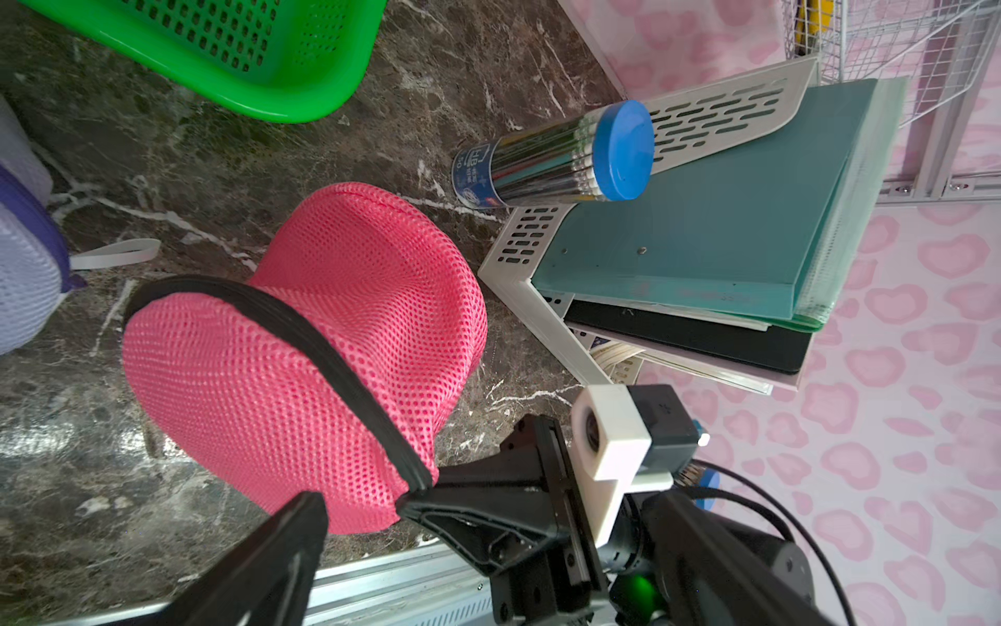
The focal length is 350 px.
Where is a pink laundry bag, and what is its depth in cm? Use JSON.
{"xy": [300, 374], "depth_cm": 13.7}
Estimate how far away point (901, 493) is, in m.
0.570
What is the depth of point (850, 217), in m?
0.238
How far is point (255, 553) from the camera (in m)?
0.071
